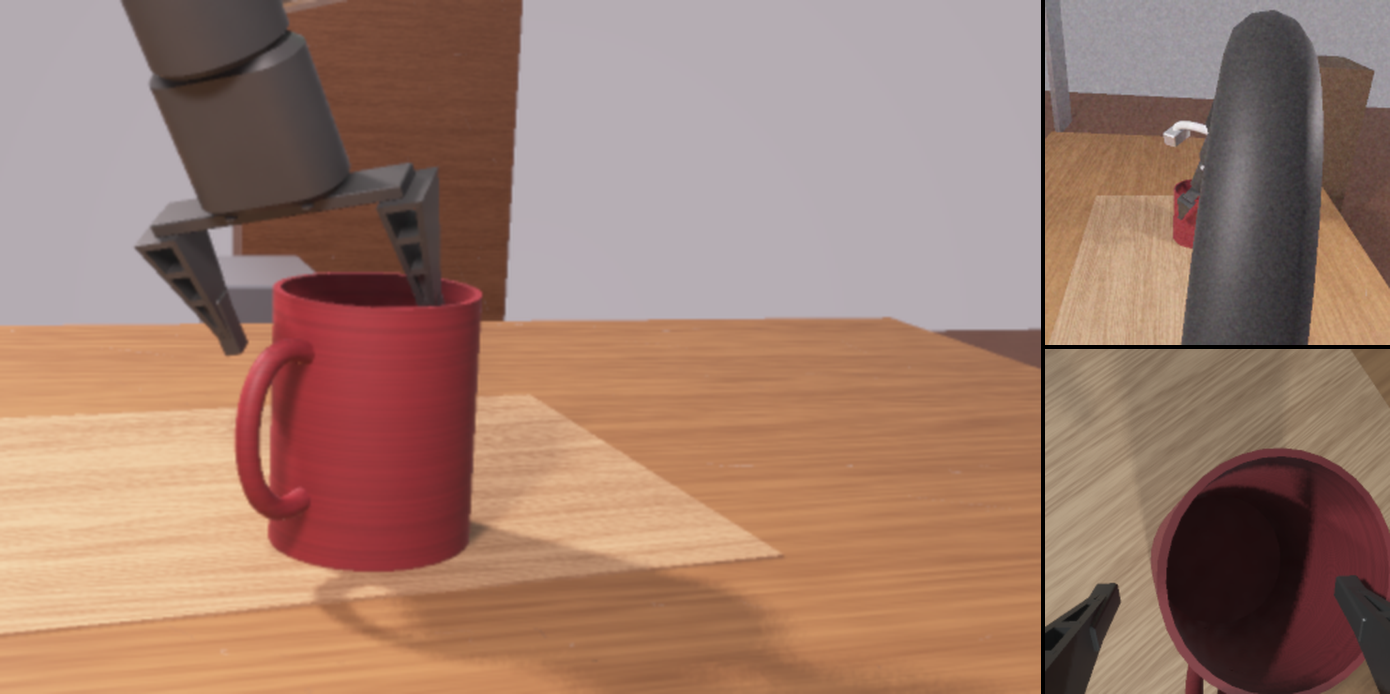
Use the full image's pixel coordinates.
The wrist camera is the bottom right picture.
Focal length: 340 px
Q: Estimate the camera's range to the mug at (1268, 576).
A) 23.2 cm
B) 35.9 cm
C) 55.5 cm
D) 85.7 cm
A: A
Q: Compute the norm of the vector from the surface at (1072, 491) to the mug at (1268, 576).
A) 7.5 cm
B) 2.2 cm
C) 13.6 cm
D) 4.1 cm
A: C
Q: How far is the surface at (1048, 493) from me, looking through this camera?
A) 21.1 cm
B) 46.2 cm
C) 222.6 cm
D) 101.5 cm
A: A
Q: Depth to the surface at (1285, 371), please.
A) 24.7 cm
B) 35.3 cm
A: A
